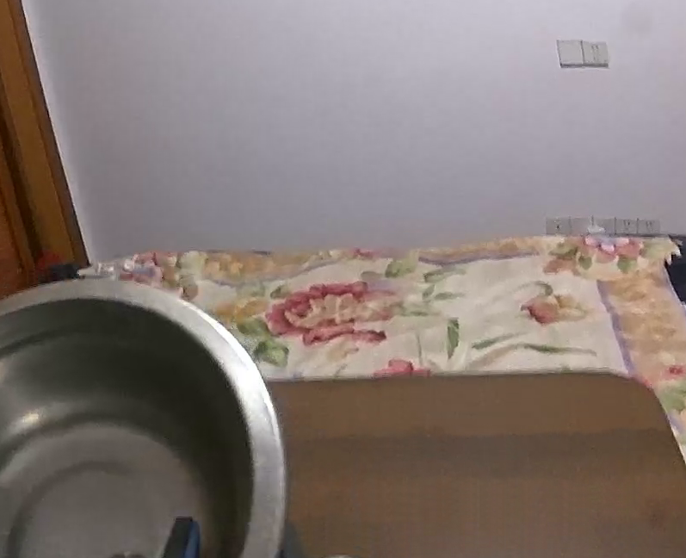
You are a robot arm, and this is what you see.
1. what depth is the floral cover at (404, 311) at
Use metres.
1.163 m.
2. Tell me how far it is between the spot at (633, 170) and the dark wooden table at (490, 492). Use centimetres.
191.7 cm.
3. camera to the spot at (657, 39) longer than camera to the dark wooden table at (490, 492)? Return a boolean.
True
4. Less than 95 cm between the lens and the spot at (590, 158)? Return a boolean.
False
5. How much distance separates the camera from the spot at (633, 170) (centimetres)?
193.2 cm.
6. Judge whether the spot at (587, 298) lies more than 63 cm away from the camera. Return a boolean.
True
